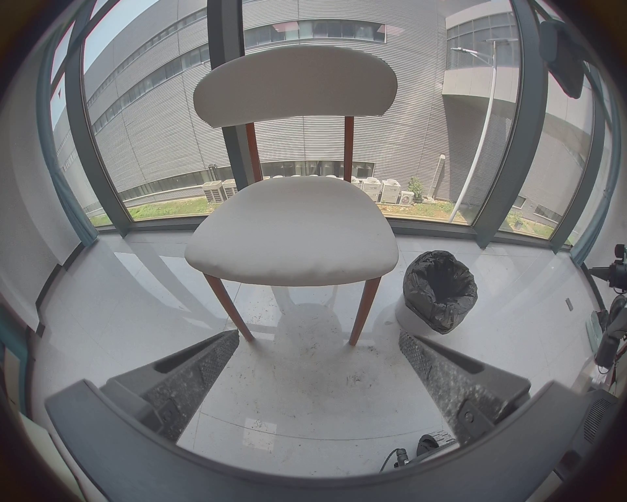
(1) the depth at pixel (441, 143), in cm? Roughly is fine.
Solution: Maybe 64 cm.
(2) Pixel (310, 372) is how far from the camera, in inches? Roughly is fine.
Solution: Depth: 19 in.
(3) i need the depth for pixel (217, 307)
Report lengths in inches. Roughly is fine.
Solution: Estimated at 25 in.
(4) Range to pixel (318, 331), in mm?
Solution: I'd estimate 576 mm.
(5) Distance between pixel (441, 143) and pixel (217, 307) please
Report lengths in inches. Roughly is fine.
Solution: Straight line: 51 in.
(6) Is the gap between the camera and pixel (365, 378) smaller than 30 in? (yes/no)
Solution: yes
